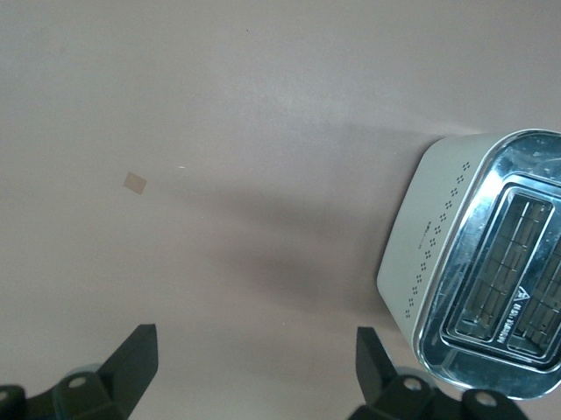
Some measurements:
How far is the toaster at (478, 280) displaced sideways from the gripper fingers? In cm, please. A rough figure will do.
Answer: 19 to the right
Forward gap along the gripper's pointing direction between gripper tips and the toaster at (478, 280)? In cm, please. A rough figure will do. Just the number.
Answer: 14
